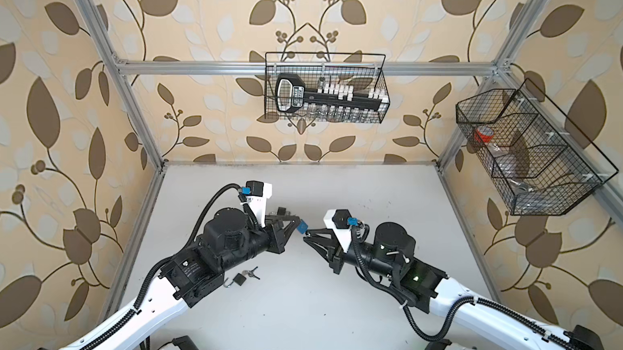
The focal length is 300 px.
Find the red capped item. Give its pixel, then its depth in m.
(484, 133), 0.895 m
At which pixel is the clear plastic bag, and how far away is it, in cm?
(528, 199), 64.8 cm
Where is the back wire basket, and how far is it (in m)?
(299, 87), 0.840 m
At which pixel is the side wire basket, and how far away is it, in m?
(536, 173), 0.759 m
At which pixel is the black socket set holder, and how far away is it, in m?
(292, 94), 0.858 m
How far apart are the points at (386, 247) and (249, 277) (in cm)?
50.7
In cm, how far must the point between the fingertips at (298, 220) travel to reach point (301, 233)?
3.2
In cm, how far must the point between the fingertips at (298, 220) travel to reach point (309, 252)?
8.4
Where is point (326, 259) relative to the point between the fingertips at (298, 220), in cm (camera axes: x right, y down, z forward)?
6.2, 8.7, 0.1
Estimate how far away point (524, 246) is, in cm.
85.5
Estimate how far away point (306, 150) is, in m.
1.228
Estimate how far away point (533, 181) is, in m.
0.764
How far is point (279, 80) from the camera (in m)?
0.824
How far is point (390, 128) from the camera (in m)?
1.139
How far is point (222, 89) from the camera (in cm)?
101.0
